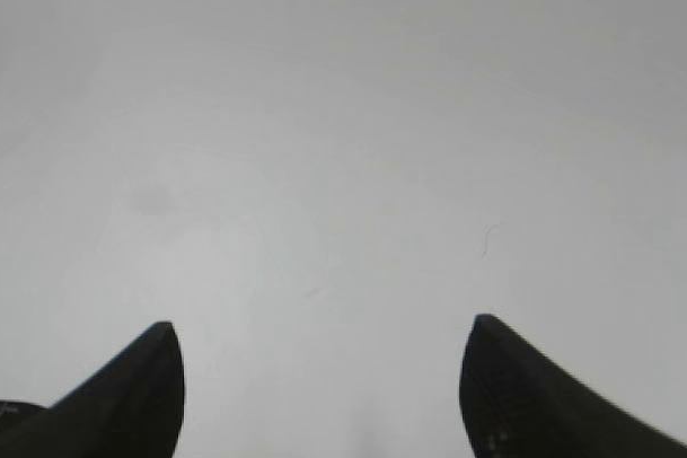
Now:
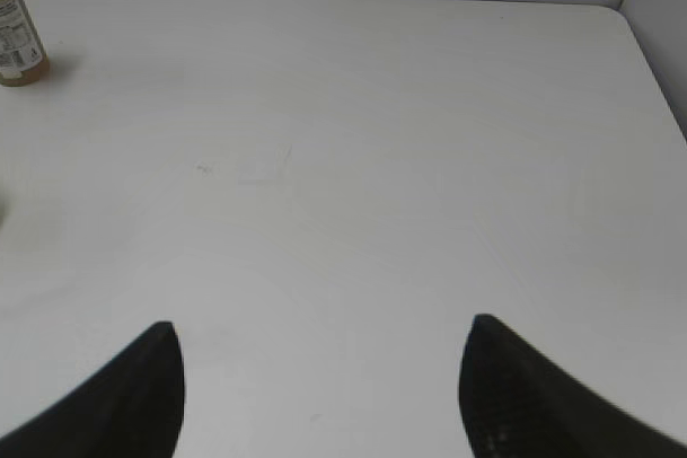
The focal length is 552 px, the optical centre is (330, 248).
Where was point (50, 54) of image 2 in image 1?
out of view
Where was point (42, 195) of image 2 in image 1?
out of view
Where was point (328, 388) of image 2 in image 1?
[326, 251]
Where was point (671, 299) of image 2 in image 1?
out of view
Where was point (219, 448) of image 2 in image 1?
[204, 317]
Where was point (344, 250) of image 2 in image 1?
[346, 78]
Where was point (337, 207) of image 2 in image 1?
[339, 15]
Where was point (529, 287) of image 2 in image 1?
[571, 127]
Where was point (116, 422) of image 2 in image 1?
on the gripper
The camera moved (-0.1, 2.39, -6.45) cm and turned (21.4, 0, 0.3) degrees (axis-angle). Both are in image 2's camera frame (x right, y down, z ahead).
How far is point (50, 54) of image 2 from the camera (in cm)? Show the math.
Match in image 1: out of view, so can't triangulate
Depth ≈ 55.0 cm
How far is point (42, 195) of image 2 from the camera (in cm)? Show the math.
Match in image 1: out of view, so can't triangulate
Depth ≈ 43.6 cm
